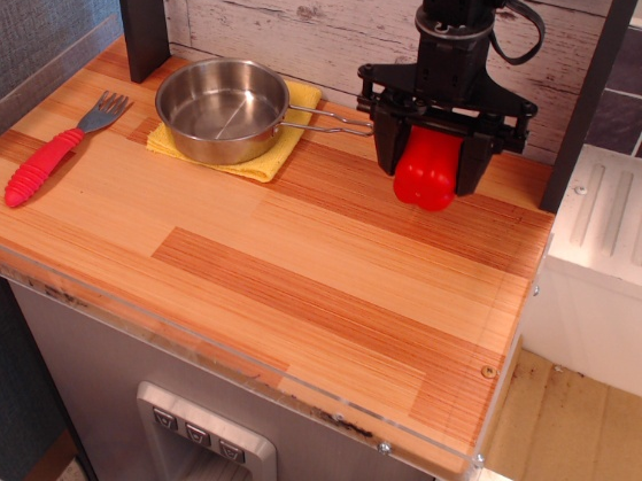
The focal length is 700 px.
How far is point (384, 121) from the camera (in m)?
0.414
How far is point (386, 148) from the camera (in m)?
0.428
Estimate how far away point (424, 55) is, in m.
0.376
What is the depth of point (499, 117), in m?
0.393
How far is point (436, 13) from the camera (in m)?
0.357
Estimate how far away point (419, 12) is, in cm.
36.9
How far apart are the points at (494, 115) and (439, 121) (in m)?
0.031
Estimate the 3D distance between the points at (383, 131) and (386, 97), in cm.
2.1
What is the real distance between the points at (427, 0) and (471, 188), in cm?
11.9
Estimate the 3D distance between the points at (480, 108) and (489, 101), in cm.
0.8
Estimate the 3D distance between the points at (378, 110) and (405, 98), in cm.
2.2
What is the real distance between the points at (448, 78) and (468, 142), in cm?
4.0
